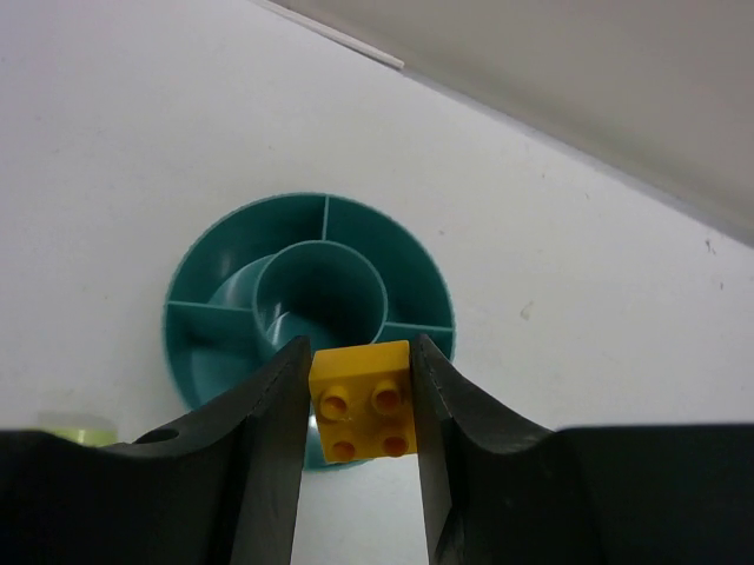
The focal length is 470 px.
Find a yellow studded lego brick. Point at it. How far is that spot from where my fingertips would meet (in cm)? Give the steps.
Where the fingertips would meet: at (362, 346), depth ≈ 14.9 cm
Yellow studded lego brick: at (359, 385), depth ≈ 13.0 cm
Forward = object depth - fingertip depth = 13.0 - 14.9 = -1.9 cm
Right of the fingertips ≈ 0.0 cm
Down from the fingertips ≈ 0.9 cm
Total distance = sqrt(forward^2 + right^2 + down^2) = sqrt((-1.9)^2 + 0.0^2 + 0.9^2) = 2.1 cm
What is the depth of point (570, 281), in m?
0.392
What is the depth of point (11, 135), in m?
0.342
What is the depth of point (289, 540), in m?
0.106
